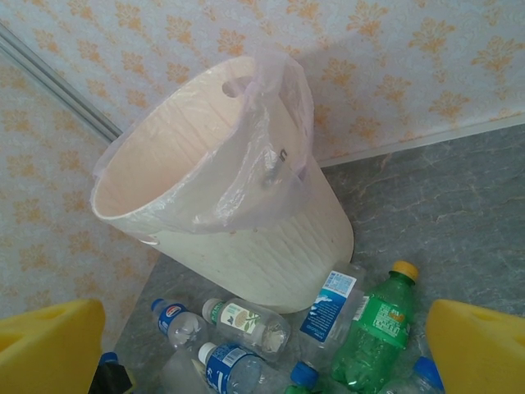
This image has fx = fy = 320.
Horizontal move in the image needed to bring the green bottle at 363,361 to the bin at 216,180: left.
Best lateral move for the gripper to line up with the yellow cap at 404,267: right.
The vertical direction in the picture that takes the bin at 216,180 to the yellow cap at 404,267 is down.
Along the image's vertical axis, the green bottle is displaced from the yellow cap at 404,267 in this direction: down.
